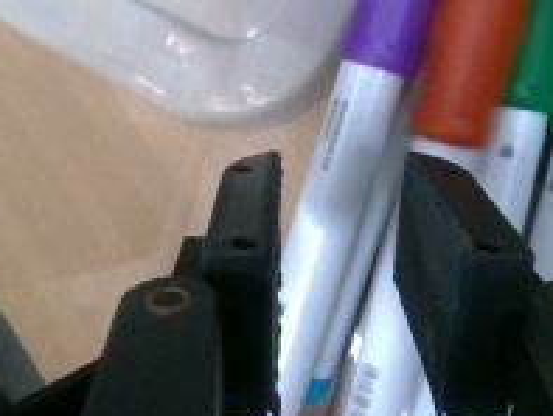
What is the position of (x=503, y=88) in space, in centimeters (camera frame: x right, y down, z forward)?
(4.8, -2.5, 12.7)

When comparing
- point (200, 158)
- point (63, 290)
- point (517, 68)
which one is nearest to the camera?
point (517, 68)

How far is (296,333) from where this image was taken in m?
0.141

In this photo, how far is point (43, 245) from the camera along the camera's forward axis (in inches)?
7.81

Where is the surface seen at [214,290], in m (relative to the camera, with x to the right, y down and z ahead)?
(-0.007, 0.010, 0.074)

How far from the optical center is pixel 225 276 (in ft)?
0.248

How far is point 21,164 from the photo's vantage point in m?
0.199

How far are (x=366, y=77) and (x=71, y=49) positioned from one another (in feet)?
0.332

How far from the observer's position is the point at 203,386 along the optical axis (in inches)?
2.31

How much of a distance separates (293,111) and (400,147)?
3.8cm

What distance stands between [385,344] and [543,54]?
71 mm

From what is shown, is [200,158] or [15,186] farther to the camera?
[15,186]

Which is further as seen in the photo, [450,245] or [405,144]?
[405,144]

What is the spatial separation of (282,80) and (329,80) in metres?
0.013

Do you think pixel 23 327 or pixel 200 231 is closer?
pixel 200 231

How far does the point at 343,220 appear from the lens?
0.135 meters

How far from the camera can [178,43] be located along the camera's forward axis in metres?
0.171

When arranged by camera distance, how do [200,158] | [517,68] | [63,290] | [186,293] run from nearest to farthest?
1. [186,293]
2. [517,68]
3. [200,158]
4. [63,290]

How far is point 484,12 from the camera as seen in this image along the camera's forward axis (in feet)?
0.389

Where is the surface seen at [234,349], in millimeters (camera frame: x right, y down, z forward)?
(-5, 18, 78)

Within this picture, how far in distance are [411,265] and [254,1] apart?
0.097 m

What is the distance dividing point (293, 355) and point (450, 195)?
0.071 metres

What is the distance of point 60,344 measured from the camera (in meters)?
0.199
